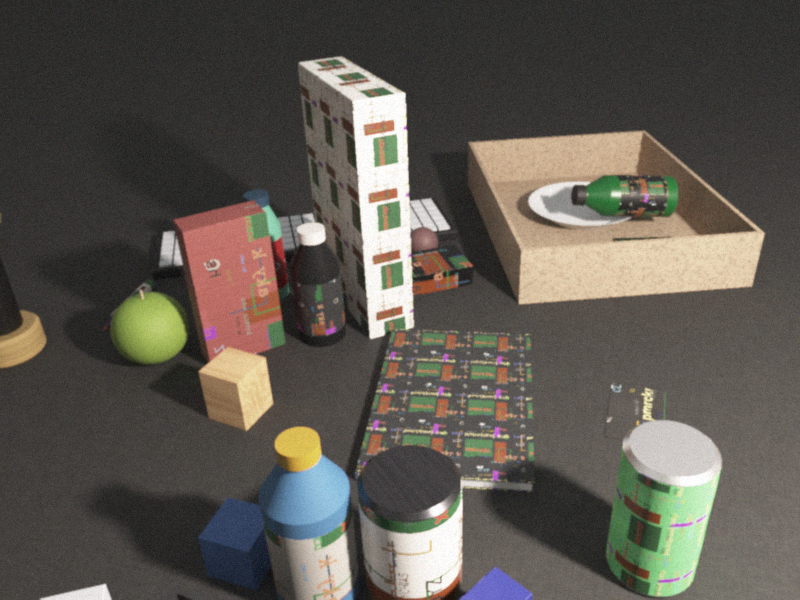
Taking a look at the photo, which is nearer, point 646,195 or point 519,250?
point 519,250

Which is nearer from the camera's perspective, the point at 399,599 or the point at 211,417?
the point at 399,599

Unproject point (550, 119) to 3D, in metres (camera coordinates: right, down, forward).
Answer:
(0.318, -0.382, 1.549)

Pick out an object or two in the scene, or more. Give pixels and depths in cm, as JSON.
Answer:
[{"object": "box", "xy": [361, 187], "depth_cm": 76.6}, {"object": "bottle", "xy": [628, 195], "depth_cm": 102.0}]

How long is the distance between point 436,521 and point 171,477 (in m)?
0.302

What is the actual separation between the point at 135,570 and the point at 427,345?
37.8 centimetres

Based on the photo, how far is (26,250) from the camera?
1107 mm

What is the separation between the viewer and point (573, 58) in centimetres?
199.9

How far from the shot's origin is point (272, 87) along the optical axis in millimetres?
1865

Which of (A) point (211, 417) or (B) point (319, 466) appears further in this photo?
(A) point (211, 417)

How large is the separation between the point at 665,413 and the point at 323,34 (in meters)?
2.025

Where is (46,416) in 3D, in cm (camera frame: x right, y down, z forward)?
(-36.9, 12.2, 76.4)

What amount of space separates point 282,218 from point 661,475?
2.522 ft

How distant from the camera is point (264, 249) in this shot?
0.793 m

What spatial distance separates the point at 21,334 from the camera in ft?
2.752

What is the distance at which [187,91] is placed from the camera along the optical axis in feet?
6.119

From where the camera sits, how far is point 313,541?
1.644 ft

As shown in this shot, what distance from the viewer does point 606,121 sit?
1.522 m
